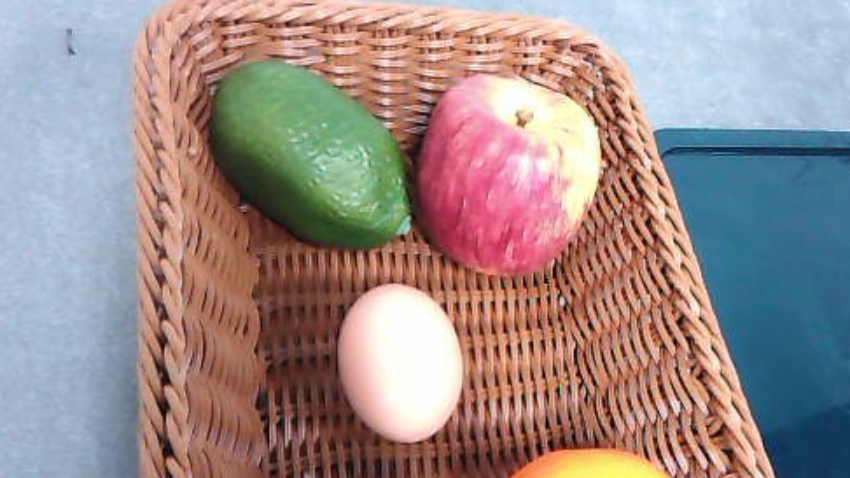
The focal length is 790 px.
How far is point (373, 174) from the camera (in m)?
0.295
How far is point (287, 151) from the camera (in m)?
0.284
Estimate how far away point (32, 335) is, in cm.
29.2
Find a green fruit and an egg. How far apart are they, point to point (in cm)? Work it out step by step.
Green fruit: pixel (301, 149), depth ≈ 28.5 cm
Egg: pixel (397, 342), depth ≈ 27.3 cm
Offset across the image ≈ 7.7 cm
Depth offset = 28.5 − 27.3 = 1.2 cm
Distance = √(offset across the image² + depth offset²) = √(7.7² + 1.2²) = 7.8 cm
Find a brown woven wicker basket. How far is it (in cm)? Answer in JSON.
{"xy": [597, 351], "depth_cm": 32.7}
